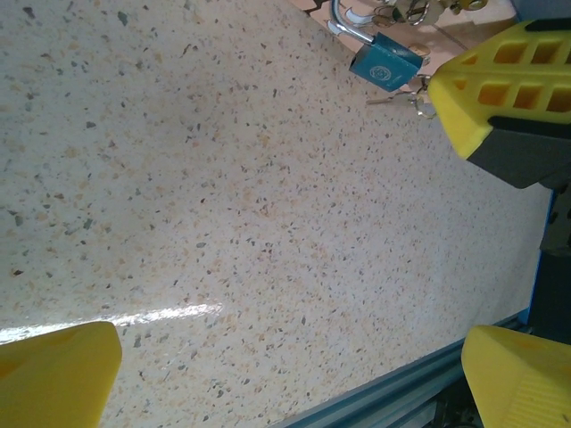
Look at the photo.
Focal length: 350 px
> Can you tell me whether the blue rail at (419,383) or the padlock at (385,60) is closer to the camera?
The padlock.
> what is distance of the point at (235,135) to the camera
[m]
About 0.161 m.
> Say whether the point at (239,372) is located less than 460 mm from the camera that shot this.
Yes.
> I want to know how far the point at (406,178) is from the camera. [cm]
About 26.8 cm.
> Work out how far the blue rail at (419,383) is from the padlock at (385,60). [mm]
About 317 mm.
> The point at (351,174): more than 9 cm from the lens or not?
Yes.
